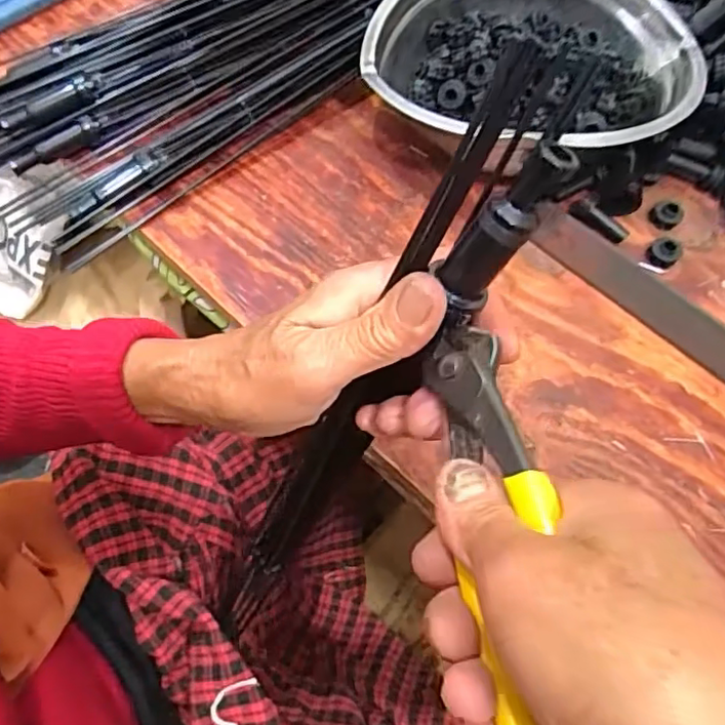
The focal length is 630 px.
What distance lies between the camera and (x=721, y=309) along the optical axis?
43.8 cm

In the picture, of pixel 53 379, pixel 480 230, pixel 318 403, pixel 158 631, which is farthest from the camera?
pixel 158 631

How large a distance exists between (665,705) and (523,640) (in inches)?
1.21

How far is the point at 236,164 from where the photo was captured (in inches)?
17.54

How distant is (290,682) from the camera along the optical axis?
1.836 feet

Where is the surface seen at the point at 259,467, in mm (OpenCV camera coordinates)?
(-94, 94, 552)

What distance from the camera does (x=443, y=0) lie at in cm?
47.3

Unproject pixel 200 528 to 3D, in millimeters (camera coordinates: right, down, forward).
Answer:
(-126, 128, 468)

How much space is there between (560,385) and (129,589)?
1.032ft

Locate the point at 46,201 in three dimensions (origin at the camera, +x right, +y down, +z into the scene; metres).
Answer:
(-0.392, -0.199, 0.729)

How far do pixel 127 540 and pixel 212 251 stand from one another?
216 mm

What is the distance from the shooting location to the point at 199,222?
42.4 cm

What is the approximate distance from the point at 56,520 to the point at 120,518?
0.050 m

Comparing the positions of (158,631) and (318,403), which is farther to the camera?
(158,631)

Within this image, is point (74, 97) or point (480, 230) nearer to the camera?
point (480, 230)

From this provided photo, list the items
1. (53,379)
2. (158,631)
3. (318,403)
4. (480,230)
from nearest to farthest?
(480,230)
(318,403)
(53,379)
(158,631)

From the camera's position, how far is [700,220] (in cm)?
46.3

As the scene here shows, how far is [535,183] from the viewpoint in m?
0.205

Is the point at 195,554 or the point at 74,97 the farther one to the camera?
the point at 195,554

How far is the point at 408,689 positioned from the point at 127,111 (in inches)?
21.61

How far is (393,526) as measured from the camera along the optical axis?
1.069 meters

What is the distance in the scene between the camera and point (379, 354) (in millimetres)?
239

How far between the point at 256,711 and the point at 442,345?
1.015 ft
